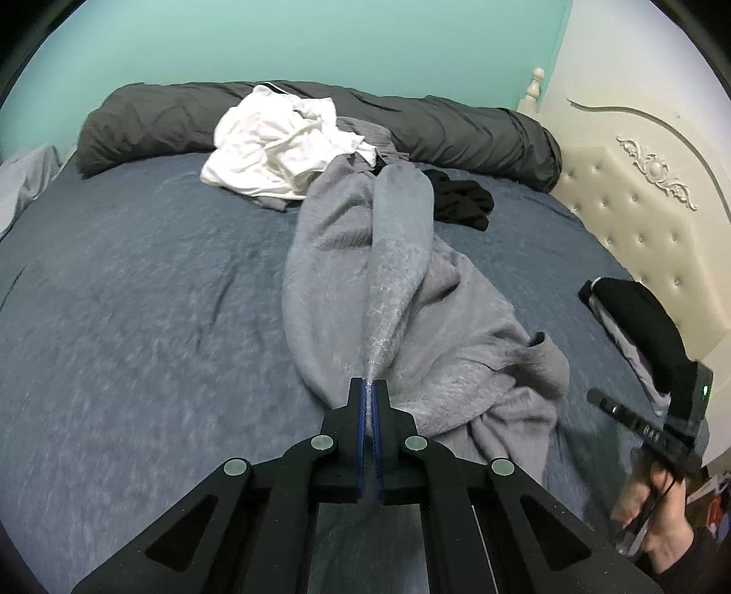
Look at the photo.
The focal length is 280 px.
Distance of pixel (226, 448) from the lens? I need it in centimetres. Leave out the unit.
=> 22
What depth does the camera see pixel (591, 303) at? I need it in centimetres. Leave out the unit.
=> 49
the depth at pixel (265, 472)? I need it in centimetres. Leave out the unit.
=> 6
